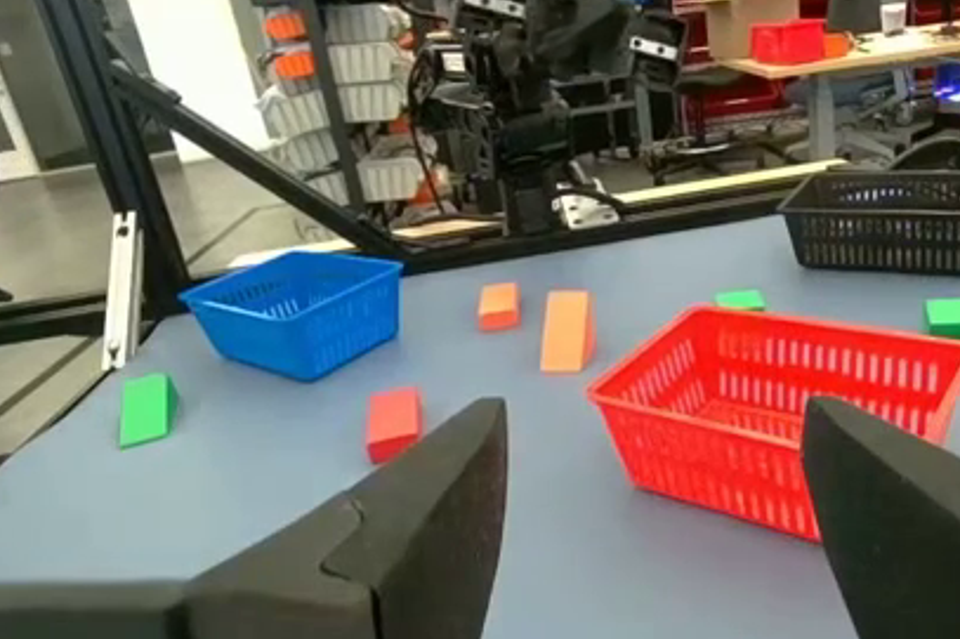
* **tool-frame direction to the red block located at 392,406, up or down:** Down.
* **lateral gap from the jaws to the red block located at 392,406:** Left: 12.5 cm.
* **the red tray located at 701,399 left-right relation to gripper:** Right.
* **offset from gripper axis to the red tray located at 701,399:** Right: 5.8 cm / down: 15.1 cm.
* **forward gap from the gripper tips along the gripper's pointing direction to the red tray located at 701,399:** 28.9 cm.
